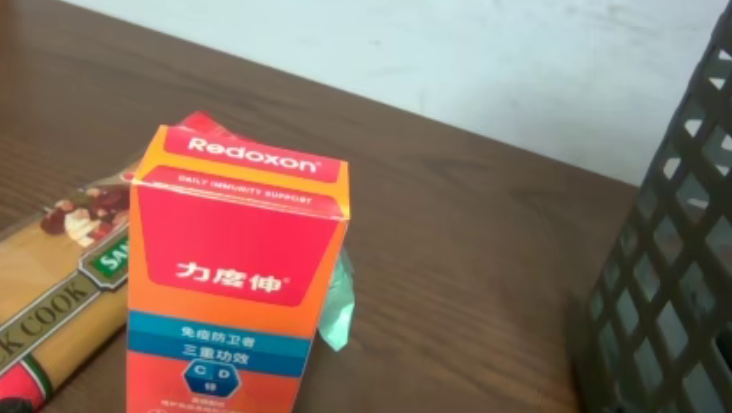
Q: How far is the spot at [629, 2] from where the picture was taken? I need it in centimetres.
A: 53.8cm
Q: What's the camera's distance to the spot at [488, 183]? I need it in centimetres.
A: 53.9cm
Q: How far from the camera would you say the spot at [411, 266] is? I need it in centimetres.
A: 40.6cm
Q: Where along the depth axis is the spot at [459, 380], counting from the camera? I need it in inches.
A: 13.0in
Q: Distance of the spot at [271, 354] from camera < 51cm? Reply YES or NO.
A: YES
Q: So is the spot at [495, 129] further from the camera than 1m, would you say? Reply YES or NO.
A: NO
